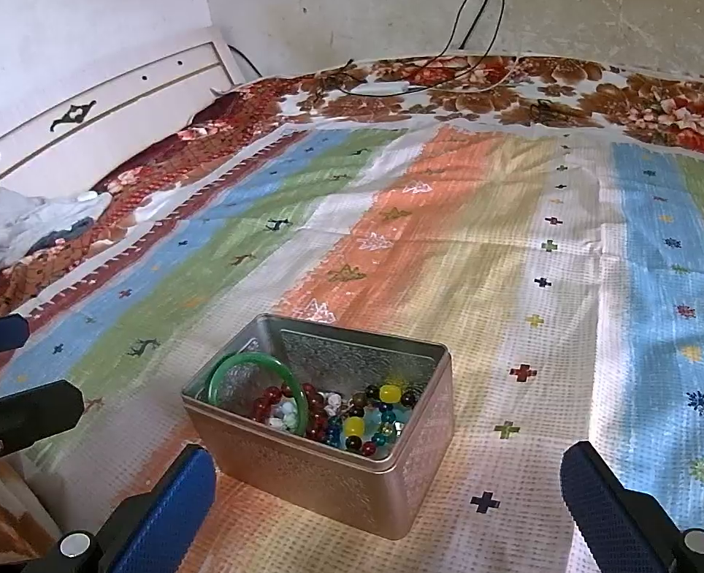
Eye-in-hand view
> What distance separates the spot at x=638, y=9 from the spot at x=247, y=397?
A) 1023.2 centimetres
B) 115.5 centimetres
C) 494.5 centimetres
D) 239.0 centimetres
B
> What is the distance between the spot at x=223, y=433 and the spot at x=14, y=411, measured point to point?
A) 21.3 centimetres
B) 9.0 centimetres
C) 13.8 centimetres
C
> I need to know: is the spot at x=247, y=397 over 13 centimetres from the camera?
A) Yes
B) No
A
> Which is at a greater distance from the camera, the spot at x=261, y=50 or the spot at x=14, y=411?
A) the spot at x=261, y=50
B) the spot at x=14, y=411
A
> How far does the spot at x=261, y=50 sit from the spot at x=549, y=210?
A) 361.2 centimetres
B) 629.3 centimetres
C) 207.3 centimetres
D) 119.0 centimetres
D
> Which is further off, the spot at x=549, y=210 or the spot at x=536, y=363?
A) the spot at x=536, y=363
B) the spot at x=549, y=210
B
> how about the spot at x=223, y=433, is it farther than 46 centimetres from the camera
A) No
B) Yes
A
